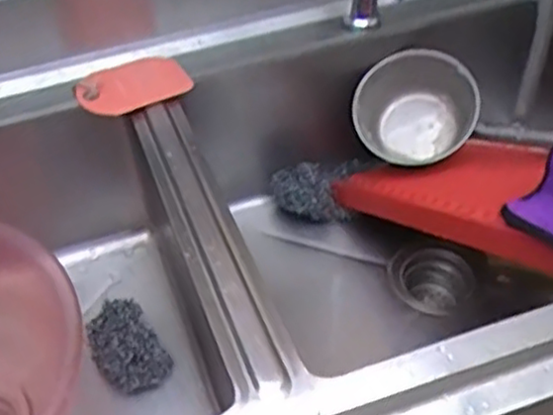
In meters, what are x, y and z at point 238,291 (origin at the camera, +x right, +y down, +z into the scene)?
(-0.030, 0.068, 0.574)

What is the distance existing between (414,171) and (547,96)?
25.6cm

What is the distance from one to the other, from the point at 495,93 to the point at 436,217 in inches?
13.13

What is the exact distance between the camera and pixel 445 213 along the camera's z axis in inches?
28.22

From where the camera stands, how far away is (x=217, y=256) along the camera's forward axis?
1.933 ft

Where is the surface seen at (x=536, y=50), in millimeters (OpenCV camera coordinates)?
(336, -204, 939)

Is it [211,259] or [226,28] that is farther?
[226,28]

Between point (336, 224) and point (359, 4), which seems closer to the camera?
point (359, 4)

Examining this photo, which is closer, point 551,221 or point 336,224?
point 551,221

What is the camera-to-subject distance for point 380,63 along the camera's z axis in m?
0.88

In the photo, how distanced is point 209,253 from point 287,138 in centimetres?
35.0

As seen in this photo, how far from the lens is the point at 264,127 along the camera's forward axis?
882 mm

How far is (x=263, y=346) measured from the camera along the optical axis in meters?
0.54

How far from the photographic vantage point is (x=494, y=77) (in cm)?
96.6

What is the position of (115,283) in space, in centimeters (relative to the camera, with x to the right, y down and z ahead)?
(-19.6, 9.3, 85.6)

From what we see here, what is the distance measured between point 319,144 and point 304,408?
0.48m

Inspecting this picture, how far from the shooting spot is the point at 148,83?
753 millimetres

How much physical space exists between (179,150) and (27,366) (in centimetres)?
33.9

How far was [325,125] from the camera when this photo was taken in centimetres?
91.7

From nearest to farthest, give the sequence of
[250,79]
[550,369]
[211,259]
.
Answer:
[550,369]
[211,259]
[250,79]

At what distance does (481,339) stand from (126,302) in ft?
1.36

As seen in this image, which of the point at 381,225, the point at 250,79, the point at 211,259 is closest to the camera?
the point at 211,259

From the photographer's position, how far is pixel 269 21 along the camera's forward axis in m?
0.86
